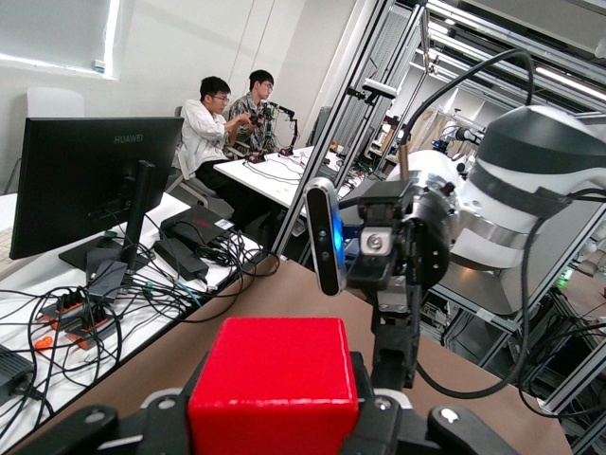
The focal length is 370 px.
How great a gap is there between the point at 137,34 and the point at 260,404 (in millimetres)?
3096

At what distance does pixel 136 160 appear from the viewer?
101.4 centimetres

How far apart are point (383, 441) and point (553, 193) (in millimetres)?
334

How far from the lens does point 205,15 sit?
3.099 meters

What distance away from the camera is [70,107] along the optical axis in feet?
7.692

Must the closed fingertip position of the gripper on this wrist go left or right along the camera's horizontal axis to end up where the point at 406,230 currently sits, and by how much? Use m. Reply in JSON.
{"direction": "right", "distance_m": 0.093}

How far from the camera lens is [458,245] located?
1.275 feet

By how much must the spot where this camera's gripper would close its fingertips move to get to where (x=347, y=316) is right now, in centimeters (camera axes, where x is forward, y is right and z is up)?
(117.3, 16.2, -24.6)

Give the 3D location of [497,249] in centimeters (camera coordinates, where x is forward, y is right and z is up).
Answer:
(37.6, 19.7, -1.9)

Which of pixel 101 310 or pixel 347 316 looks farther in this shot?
pixel 347 316

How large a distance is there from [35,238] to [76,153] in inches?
8.24

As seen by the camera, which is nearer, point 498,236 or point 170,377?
point 498,236

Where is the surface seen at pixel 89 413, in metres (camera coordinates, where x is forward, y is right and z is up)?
(0.105, -0.063, -0.053)

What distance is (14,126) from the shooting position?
2.121m

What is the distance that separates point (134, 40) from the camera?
257.2cm

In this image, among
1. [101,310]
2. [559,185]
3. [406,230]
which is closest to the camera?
[406,230]

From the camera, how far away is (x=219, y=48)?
346.0 cm

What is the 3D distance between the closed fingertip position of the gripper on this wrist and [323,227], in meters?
0.159

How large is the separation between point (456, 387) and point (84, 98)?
2.721 m

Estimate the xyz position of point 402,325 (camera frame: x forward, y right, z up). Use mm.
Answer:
(365, 96, -94)

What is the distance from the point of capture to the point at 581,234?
177.8 cm

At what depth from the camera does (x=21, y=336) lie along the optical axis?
2.459ft

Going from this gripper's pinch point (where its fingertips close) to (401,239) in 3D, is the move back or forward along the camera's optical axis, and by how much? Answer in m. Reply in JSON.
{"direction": "forward", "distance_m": 0.135}

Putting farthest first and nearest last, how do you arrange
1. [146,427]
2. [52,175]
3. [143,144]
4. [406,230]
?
[143,144]
[52,175]
[406,230]
[146,427]

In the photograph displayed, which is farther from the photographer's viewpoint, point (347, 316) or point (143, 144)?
point (347, 316)

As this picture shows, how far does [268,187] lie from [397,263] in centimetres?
203.4

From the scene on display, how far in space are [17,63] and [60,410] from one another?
6.989ft
